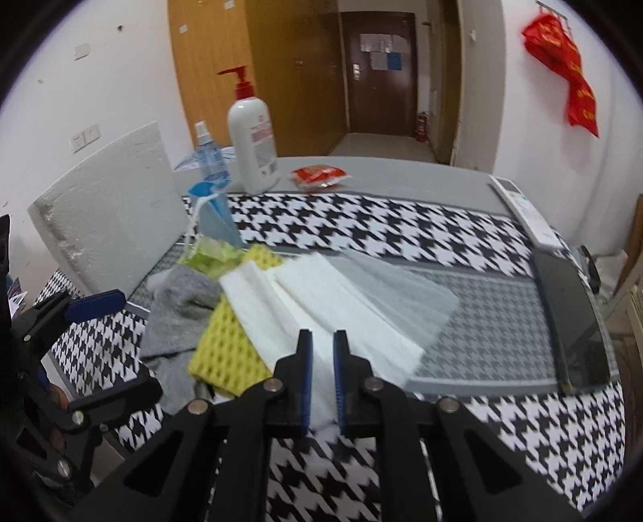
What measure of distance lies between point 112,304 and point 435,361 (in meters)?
0.248

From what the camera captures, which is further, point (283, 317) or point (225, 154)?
point (225, 154)

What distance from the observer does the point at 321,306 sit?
0.509 feet

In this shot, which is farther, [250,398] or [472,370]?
[472,370]

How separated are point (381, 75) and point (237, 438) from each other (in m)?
3.892

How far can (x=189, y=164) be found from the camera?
1303 mm

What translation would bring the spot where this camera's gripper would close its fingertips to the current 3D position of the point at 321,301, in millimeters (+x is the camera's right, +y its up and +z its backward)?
(-2, 18, -30)

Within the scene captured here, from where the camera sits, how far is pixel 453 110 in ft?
6.014

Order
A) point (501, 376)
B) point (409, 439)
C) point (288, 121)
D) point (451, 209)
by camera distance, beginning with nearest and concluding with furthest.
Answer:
point (409, 439), point (501, 376), point (451, 209), point (288, 121)

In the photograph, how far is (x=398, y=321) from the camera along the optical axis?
0.177 metres

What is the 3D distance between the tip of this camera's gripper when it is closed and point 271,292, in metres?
0.047

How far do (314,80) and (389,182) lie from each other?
7.245 ft

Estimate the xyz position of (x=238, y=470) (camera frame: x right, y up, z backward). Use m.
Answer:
(-0.020, -0.048, -0.043)

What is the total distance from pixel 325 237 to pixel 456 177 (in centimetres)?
27.5

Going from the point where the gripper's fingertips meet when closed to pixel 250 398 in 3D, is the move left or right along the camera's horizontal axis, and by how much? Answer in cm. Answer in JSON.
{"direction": "left", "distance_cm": 2.4}

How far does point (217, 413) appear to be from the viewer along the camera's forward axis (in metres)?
0.067

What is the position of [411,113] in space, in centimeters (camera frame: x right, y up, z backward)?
(130.4, 233.4, -287.0)

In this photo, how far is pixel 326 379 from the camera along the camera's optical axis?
0.140 meters

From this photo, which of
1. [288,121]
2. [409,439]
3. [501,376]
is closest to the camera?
[409,439]

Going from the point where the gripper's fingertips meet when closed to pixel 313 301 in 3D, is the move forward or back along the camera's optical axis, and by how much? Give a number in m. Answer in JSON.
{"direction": "forward", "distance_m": 0.027}

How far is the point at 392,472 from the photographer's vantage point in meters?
0.042

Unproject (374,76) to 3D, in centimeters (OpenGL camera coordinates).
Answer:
(75.0, 280.1, -260.5)

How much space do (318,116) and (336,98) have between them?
2.864ft

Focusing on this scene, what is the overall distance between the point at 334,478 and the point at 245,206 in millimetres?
331

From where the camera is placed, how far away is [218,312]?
159 mm

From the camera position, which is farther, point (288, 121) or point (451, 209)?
point (288, 121)

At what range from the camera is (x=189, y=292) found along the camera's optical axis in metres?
0.161
